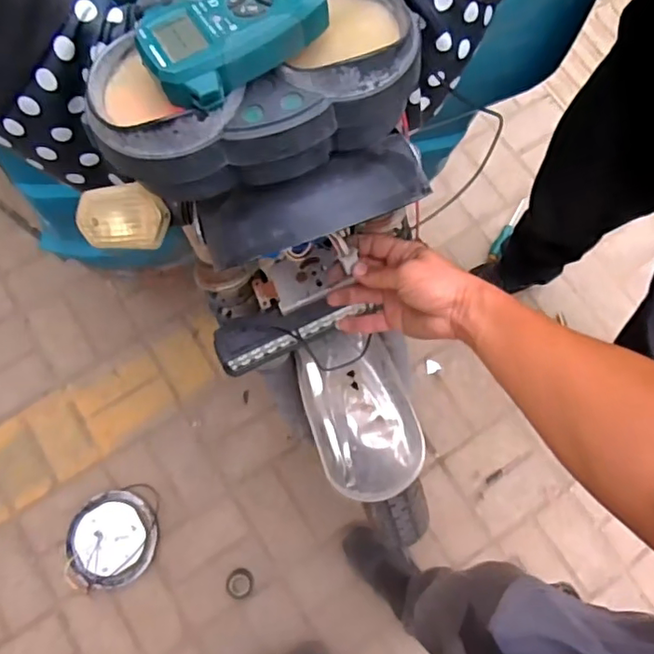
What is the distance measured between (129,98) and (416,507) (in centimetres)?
68.5

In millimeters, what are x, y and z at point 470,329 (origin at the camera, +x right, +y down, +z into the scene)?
(117, 2, 460)

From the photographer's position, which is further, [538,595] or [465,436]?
[465,436]

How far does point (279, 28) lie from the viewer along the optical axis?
30.9 cm

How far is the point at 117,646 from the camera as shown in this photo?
1.136m

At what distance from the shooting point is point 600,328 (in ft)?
4.305

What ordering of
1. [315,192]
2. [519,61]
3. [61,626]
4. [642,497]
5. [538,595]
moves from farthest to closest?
[61,626], [519,61], [538,595], [315,192], [642,497]

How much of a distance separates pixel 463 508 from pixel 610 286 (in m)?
0.610

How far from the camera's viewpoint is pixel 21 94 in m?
0.449

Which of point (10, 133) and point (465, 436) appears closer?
point (10, 133)

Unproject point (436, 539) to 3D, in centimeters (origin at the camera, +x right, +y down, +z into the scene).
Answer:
(23.0, 44.6, 120.1)

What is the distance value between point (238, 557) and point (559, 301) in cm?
90.6

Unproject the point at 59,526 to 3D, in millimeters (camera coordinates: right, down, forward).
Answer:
(-544, 405, 1195)

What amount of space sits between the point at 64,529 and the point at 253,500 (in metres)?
0.385

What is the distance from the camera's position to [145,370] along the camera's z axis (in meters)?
1.270

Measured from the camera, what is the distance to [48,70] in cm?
43.3

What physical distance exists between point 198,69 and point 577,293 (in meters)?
1.188

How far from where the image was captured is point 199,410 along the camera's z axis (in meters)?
1.241

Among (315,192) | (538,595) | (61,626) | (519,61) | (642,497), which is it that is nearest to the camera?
(642,497)

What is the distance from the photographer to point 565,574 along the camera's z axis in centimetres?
115.0

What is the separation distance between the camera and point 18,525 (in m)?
1.192

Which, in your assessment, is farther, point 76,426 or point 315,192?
point 76,426

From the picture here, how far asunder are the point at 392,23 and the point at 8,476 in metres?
1.217
